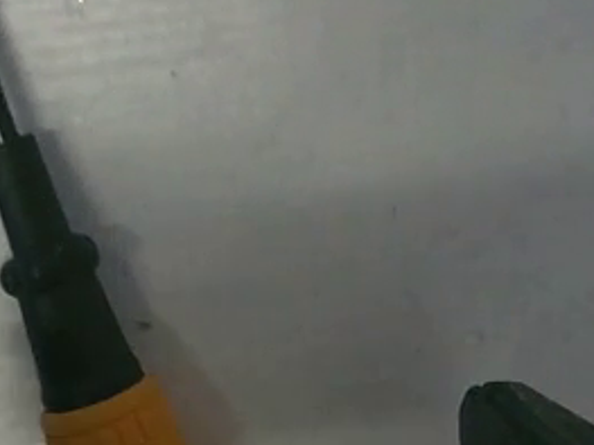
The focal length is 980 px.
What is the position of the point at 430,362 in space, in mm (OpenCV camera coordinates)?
(21, 23, 160)

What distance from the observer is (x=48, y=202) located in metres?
0.152

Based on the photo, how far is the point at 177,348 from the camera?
161 millimetres

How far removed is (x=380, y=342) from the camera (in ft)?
0.525

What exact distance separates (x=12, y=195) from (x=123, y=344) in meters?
0.029

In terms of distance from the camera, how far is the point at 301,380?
162 millimetres

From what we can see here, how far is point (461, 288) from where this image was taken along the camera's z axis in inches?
6.21

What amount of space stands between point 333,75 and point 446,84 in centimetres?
1.7

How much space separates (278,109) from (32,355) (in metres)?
0.058

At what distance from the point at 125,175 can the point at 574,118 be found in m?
0.070

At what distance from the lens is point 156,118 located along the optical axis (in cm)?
15.3

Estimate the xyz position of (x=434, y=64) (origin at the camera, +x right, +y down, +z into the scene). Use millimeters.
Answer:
(21, -24, 151)

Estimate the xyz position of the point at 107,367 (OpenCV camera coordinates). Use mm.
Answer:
(-30, 22, 150)

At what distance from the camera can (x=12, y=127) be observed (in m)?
0.151

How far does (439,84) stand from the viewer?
0.151 m

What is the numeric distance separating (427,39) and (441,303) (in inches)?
1.63

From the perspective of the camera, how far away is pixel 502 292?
158 mm

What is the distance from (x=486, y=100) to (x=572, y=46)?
0.048 feet
